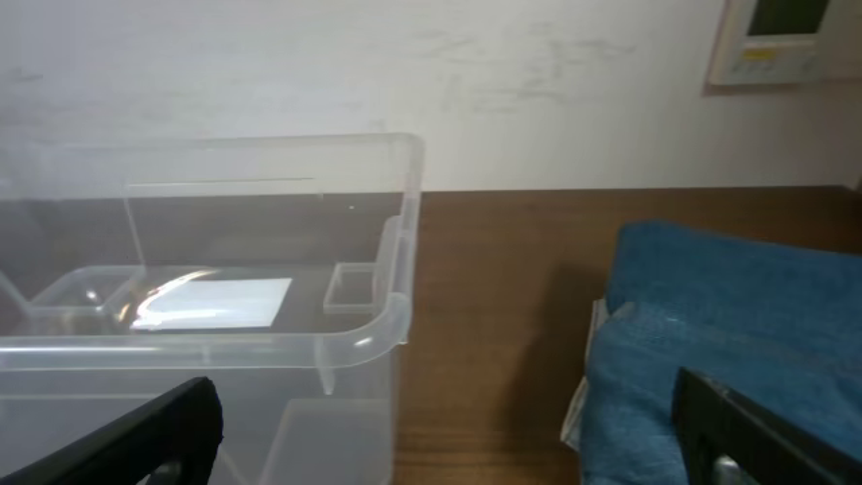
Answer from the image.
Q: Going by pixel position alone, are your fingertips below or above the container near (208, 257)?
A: Below.
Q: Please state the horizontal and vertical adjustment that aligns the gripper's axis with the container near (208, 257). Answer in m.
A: Left by 0.23 m and down by 0.13 m.
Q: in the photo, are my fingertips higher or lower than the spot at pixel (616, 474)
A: Higher.
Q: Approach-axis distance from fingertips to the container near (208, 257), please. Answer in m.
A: Approximately 0.33 m.
